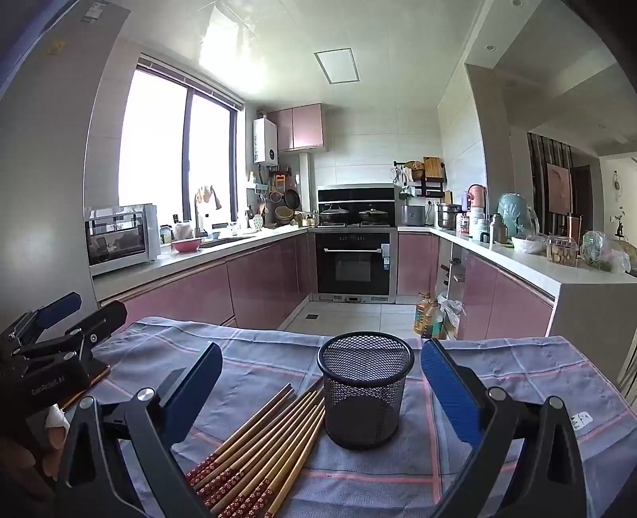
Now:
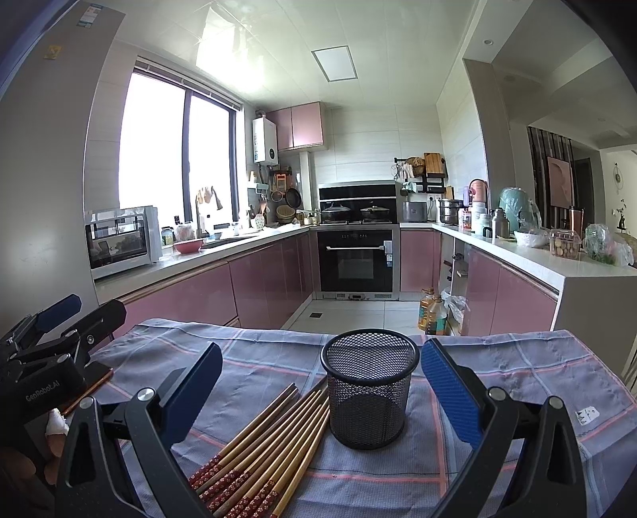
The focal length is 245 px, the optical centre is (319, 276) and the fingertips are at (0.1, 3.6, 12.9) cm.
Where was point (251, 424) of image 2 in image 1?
[247, 424]
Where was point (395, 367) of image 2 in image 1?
[390, 369]
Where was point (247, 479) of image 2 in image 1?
[243, 477]
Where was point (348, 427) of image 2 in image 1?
[342, 427]
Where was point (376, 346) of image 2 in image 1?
[372, 348]
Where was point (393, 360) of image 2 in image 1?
[388, 363]
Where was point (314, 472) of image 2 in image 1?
[308, 471]
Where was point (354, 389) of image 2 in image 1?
[350, 391]
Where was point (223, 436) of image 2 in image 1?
[219, 435]
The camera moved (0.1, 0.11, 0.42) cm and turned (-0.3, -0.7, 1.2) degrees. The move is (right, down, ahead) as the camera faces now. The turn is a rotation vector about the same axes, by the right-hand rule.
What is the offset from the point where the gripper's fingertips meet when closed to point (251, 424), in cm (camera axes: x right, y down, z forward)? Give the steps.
Same point in image 1: (247, 424)
Lens distortion: too large to triangulate
Depth ≈ 23.1 cm
Right of the camera ≈ -7.6 cm
Down from the camera ≈ 16.7 cm
Offset = (right, down, depth) - fingertips = (-7.6, 16.7, 23.1) - (0.1, 3.6, 12.9) = (-7.7, 13.1, 10.2) cm
Would closing now pinch that exact spot? no
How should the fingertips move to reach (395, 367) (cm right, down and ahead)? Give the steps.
Same point in image 1: (390, 369)
Lens distortion: small
Without the rotation = (390, 369) rotated by (0.3, 0.7, -1.2) degrees = (395, 366)
Parallax in y = 366 - 367 = -1 px, too small to triangulate
Depth ≈ 21.6 cm
Right of the camera ≈ 7.4 cm
Down from the camera ≈ 8.7 cm
Offset = (right, down, depth) - fingertips = (7.4, 8.7, 21.6) - (0.1, 3.6, 12.9) = (7.3, 5.1, 8.7) cm
Would closing now pinch that exact spot? no
